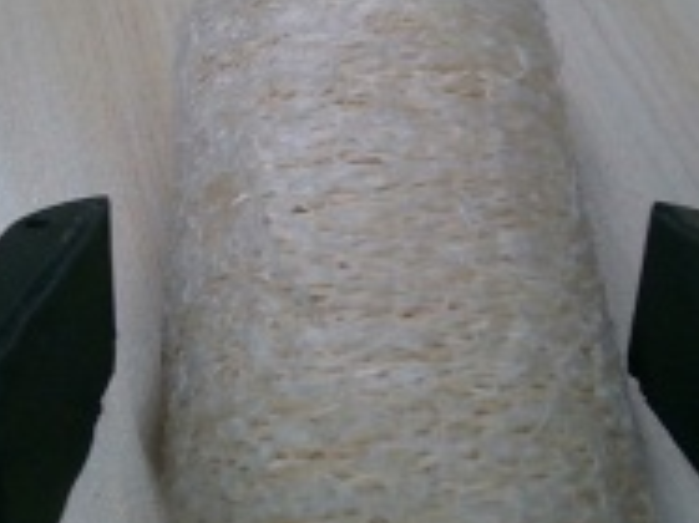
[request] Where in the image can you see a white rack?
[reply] Not in this picture.
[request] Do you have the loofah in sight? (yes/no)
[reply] Yes.
